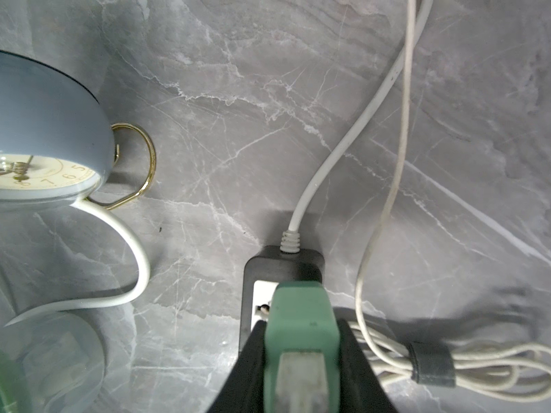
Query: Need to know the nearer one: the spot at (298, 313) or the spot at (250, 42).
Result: The spot at (298, 313), I think.
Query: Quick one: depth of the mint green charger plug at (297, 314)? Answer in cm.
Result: 8.3 centimeters or so.
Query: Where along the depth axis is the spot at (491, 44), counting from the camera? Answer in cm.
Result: Roughly 13.4 centimeters from the viewpoint.
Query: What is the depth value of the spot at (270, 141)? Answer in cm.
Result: It's about 16.7 centimeters away.
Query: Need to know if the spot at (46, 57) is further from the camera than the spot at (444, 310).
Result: Yes
